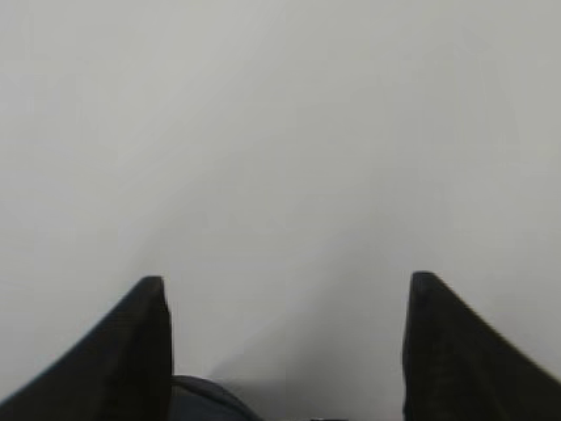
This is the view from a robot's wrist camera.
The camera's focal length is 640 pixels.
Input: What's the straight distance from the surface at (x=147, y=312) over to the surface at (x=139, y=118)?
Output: 29.1 cm
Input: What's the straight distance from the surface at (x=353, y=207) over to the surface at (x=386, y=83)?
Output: 6.9 cm
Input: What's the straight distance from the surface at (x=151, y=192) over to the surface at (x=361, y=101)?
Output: 12.6 cm
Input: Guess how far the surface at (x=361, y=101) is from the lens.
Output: 33.1 cm
